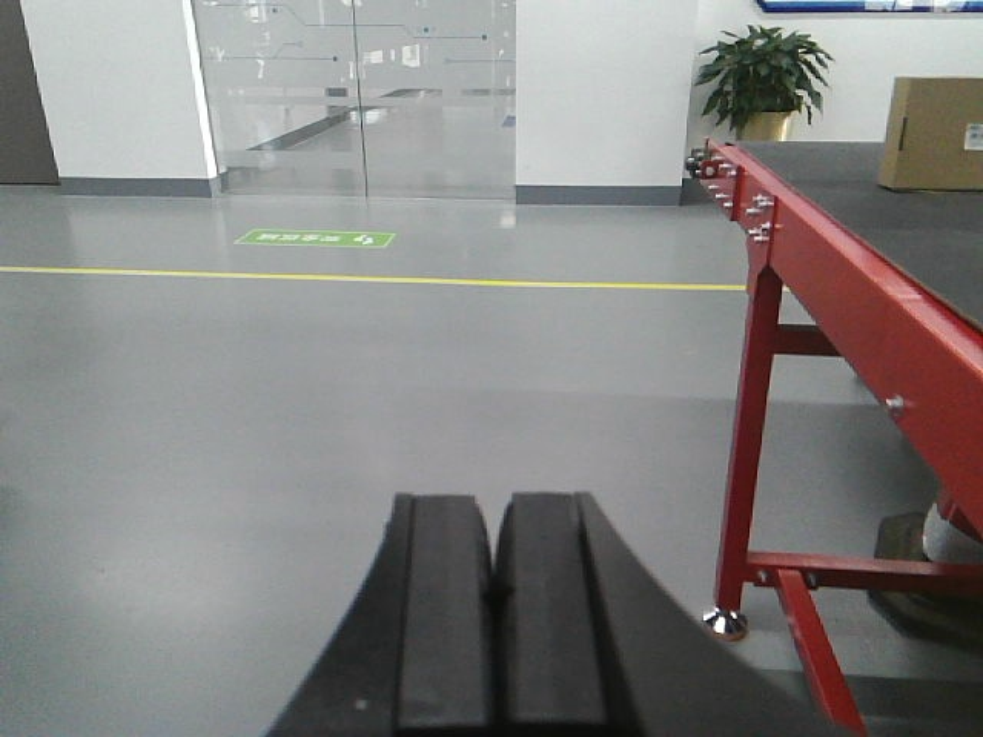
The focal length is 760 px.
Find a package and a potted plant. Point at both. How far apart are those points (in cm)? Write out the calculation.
Package: pixel (933, 149), depth: about 111.6 cm
Potted plant: pixel (765, 72), depth: about 403.4 cm
Offset in the image plane: about 139.5 cm
Depth offset = 403.4 - 111.6 = 291.8 cm
Total distance = sqrt(offset in the image plane^2 + depth offset^2) = sqrt(139.5^2 + 291.8^2) = 323.4 cm
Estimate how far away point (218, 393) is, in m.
2.237
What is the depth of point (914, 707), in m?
1.203
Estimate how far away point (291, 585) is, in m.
1.484
